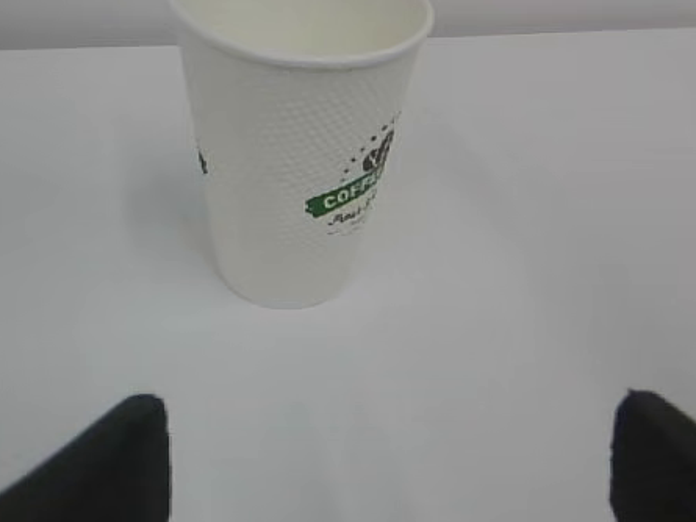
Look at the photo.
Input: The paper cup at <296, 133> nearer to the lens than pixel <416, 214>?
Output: yes
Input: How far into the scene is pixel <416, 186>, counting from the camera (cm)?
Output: around 37.7 centimeters
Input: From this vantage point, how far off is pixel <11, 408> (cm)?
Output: around 26.1 centimeters
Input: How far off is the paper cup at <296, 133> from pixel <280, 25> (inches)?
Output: around 2.9 inches
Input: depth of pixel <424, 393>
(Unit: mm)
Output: around 282 millimeters
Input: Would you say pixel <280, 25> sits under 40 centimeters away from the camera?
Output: yes
